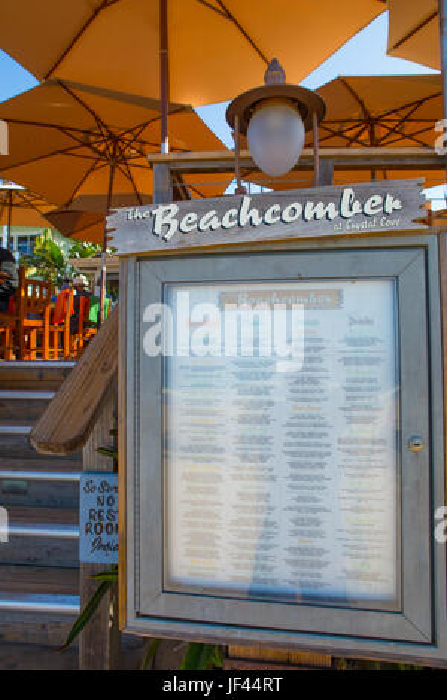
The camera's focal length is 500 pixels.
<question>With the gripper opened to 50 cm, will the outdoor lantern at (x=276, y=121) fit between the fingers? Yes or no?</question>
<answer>Yes</answer>
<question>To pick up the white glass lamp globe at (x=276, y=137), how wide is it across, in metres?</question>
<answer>About 0.133 m</answer>
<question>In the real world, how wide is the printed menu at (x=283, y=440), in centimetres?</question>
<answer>About 45.7 cm</answer>
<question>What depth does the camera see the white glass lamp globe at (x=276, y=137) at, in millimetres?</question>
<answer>About 1162 mm</answer>
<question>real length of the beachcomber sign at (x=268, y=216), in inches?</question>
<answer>About 23.8 in</answer>
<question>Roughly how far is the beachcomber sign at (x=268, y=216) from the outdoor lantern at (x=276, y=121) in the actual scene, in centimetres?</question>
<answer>About 33.0 cm</answer>
